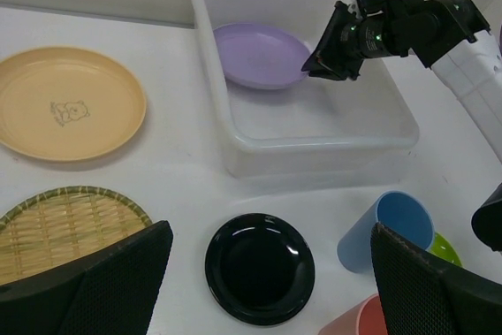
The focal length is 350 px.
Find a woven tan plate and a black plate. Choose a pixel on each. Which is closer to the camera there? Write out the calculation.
Woven tan plate: at (62, 224), depth ≈ 40.1 cm
Black plate: at (260, 263), depth ≈ 46.4 cm
Depths: 40.1 < 46.4
Answer: woven tan plate
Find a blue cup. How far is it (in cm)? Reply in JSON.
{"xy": [398, 210], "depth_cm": 47.0}
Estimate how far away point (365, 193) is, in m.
0.602
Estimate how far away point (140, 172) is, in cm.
47.7
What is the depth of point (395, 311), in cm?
11.3
